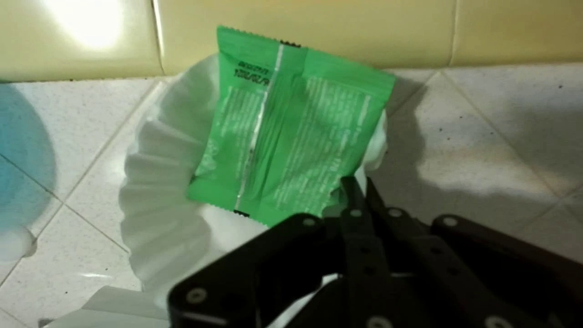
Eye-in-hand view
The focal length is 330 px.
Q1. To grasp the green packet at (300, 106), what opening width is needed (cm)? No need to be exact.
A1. It's about 8 centimeters across.

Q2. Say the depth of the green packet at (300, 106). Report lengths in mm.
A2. Depth: 166 millimeters.

